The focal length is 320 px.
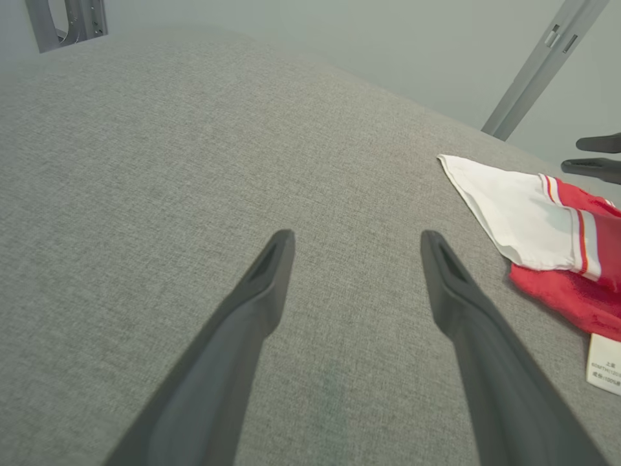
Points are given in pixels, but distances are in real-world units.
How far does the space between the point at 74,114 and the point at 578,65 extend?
798 millimetres

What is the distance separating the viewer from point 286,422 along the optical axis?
138mm

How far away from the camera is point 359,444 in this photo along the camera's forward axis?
0.14 m

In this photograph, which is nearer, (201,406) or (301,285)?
(201,406)

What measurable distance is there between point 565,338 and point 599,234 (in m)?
0.09

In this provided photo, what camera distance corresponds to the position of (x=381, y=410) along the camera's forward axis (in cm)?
14.6

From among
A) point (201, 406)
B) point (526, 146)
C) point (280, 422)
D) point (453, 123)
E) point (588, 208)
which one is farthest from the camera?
point (526, 146)

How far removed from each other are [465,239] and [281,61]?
29.8 cm

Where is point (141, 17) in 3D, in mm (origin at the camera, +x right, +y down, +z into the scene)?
(-397, -508, 753)

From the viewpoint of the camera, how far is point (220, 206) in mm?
197

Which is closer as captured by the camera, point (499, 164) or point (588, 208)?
point (588, 208)

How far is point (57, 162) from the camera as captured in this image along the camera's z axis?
19.5cm

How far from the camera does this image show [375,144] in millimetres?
280

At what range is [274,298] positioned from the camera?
85 millimetres

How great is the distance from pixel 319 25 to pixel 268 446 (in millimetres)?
734

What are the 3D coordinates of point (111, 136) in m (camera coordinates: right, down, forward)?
(-0.130, -0.064, 0.217)

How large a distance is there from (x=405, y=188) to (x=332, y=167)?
60mm

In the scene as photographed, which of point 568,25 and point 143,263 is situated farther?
point 568,25

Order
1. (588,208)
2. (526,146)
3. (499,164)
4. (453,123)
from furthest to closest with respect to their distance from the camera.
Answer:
(526,146) → (453,123) → (499,164) → (588,208)

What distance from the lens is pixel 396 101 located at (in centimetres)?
38.0

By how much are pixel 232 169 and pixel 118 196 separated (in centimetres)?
6.7

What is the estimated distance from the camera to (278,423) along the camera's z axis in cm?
13.8

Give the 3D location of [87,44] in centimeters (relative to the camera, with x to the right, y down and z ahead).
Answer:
(-20.8, -17.6, 30.3)
